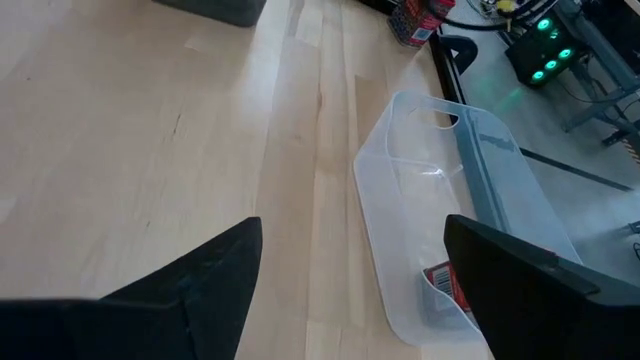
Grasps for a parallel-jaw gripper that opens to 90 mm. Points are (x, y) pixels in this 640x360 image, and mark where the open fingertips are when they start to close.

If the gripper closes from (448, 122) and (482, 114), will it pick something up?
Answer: No

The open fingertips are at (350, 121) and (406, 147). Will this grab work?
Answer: Yes

